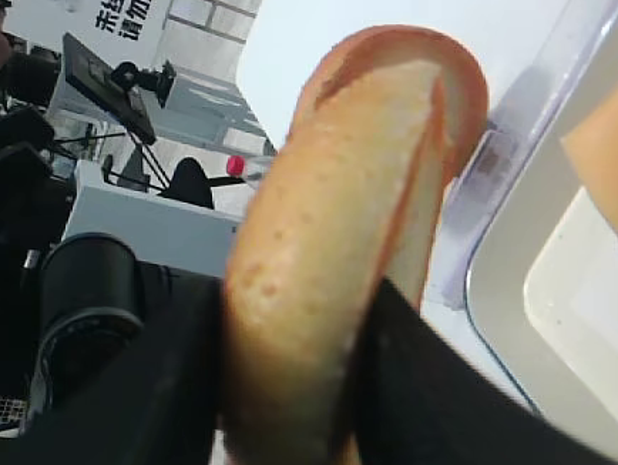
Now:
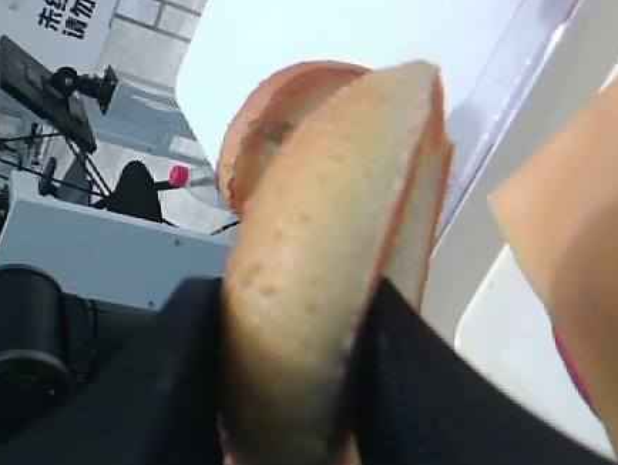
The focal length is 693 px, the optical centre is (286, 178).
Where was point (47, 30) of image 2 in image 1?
[104, 32]
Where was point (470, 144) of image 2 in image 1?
[537, 106]
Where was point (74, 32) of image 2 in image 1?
[130, 33]
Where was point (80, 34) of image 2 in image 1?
[135, 36]
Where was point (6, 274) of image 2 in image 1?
[85, 241]
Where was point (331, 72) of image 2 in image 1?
[402, 34]
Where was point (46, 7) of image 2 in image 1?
[102, 10]
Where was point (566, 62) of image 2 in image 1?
out of view
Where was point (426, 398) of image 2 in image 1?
on the gripper
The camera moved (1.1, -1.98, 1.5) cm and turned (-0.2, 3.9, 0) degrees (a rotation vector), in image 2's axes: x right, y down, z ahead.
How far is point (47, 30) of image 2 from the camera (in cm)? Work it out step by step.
In image 1: (104, 32)
Lens distortion: small
Corrected for the turn = (104, 32) rotated by (0.2, -3.9, 0) degrees = (52, 26)
Disparity in x = 52 - 47 = 5 px, too small to triangulate
Estimated depth ≈ 276.9 cm
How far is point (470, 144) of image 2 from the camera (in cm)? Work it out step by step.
In image 1: (537, 106)
Lens distortion: small
Corrected for the turn = (537, 106) rotated by (0.2, -3.9, 0) degrees = (485, 105)
Disparity in y = 105 - 144 = -39 px
Pixels from centre = 105 - 178 = -73 px
Depth = (focal length * move down - pixels from centre * move ahead) / disparity = (693 * (-1.98) - (-73) * 1.5) / (-39) = (-1372.14 - (-109.5)) / (-39) = -1262.64 / (-39) = 32.4 cm
